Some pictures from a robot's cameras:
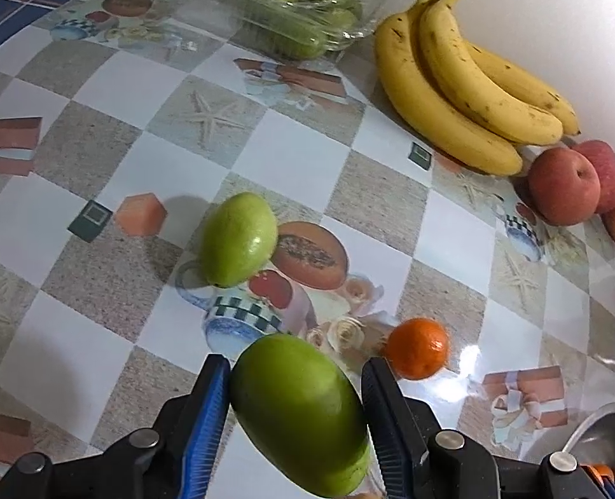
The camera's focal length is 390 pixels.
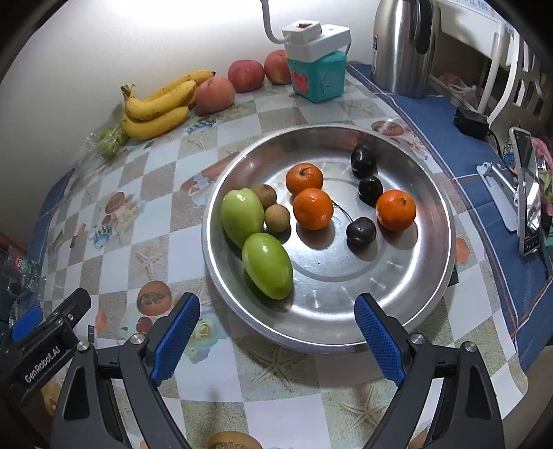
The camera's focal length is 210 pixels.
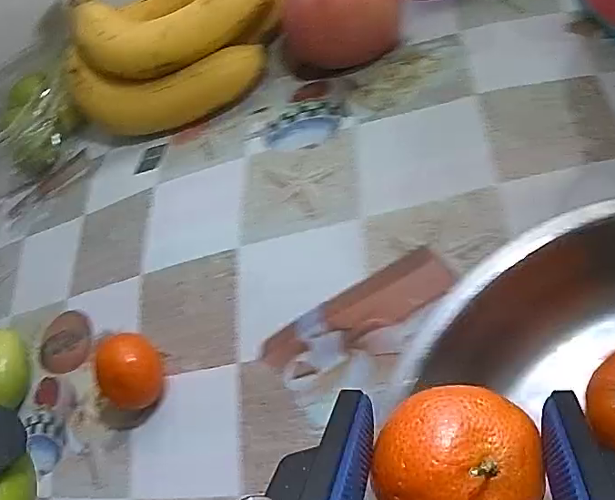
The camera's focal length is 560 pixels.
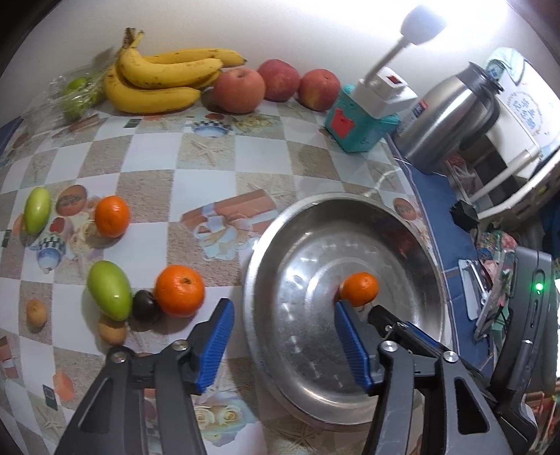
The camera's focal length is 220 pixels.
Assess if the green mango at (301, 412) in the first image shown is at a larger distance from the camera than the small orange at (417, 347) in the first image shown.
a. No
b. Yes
a.

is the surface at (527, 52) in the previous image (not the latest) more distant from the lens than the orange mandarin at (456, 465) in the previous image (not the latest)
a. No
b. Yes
b.

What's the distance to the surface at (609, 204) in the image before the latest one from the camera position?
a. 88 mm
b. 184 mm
b.

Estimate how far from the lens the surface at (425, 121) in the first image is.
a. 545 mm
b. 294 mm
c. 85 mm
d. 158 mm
b.

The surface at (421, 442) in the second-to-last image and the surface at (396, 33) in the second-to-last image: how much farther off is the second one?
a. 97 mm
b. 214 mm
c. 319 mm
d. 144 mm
b.

